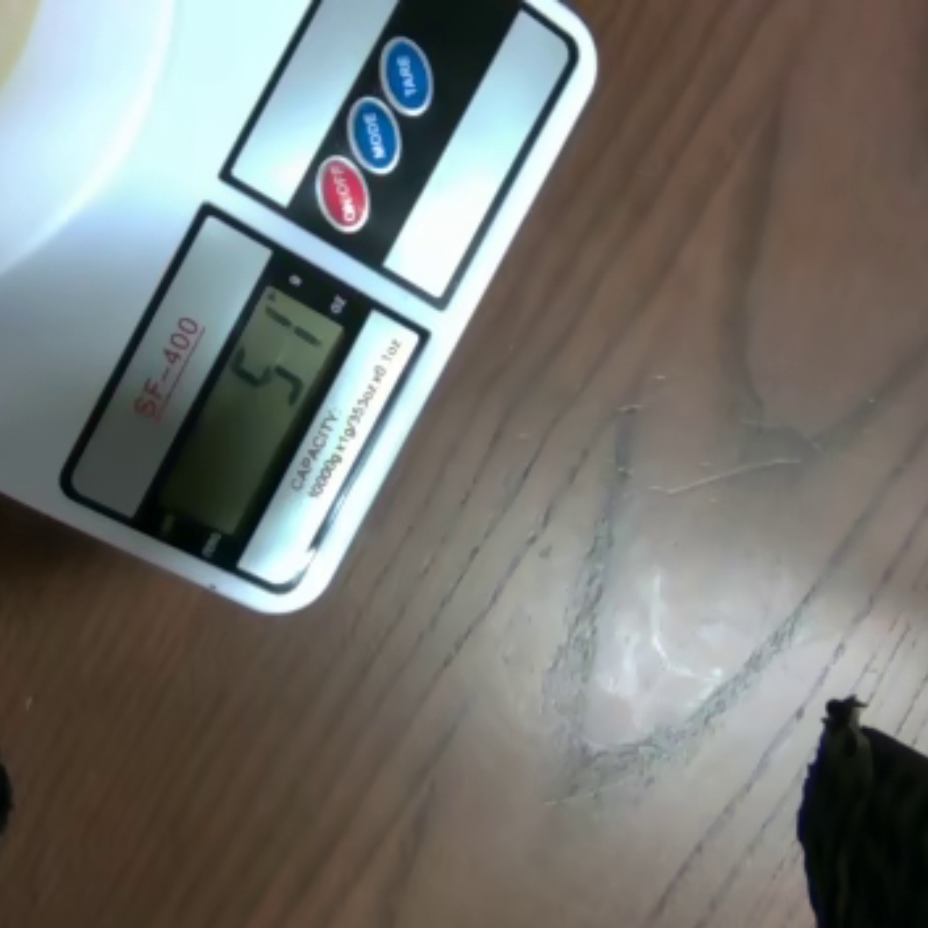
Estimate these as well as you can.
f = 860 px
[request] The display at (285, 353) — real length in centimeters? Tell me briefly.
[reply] close to 5.1 centimetres
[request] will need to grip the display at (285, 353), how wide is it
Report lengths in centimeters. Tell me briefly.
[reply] Approximately 2.0 centimetres.
